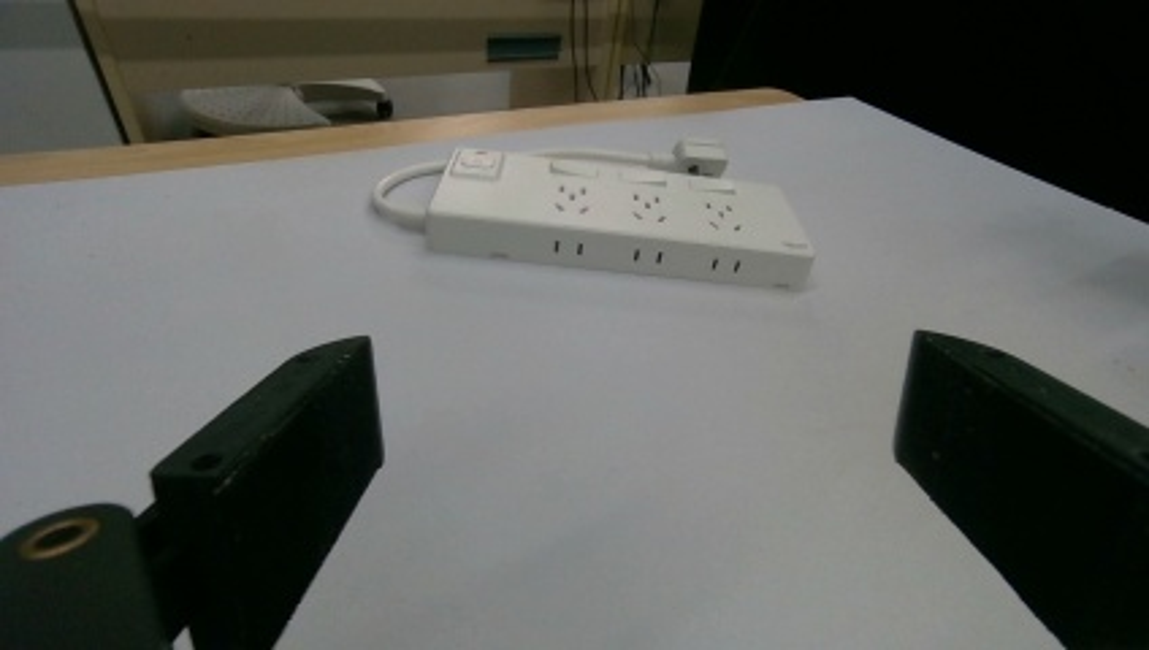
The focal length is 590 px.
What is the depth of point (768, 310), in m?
0.317
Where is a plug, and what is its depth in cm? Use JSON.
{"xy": [703, 153], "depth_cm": 39.5}
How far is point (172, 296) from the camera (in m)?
0.270
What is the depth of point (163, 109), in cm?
177.0
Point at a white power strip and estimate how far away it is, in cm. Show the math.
Position in the image: (624, 215)
Endpoints: (385, 177), (797, 221)
Size in pixels = √((797 − 385)² + (221 − 177)²) = 414 px
True size ≈ 25.4 cm
Distance from the camera = focal length × true size ÷ size in pixels = 590 × 25.4 ÷ 414 = 36.2 cm
